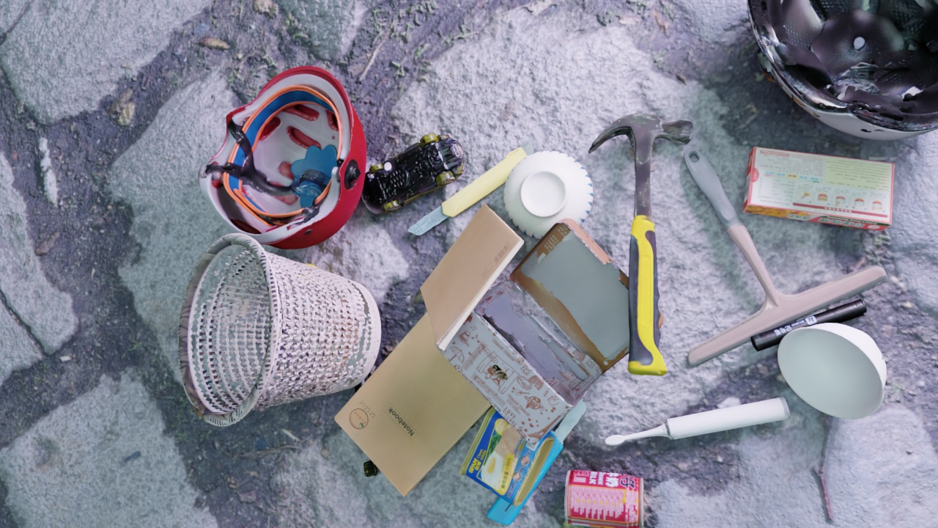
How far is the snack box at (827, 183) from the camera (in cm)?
78.8
